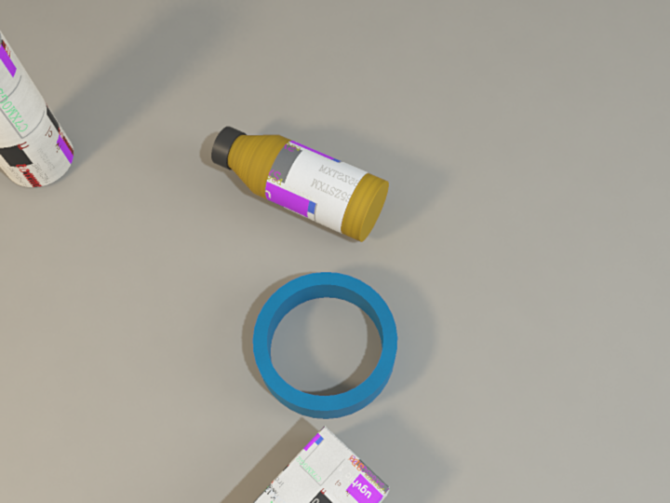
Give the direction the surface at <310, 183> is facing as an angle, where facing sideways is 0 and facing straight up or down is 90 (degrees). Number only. 62
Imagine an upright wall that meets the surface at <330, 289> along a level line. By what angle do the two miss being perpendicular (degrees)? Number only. 89
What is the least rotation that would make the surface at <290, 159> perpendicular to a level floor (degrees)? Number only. 88
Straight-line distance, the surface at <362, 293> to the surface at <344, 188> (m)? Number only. 0.073
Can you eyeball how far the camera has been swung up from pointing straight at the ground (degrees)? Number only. 26
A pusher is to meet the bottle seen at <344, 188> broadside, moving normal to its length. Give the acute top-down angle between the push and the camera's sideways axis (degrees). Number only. 60
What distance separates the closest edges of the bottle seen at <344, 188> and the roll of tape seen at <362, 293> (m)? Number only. 0.029
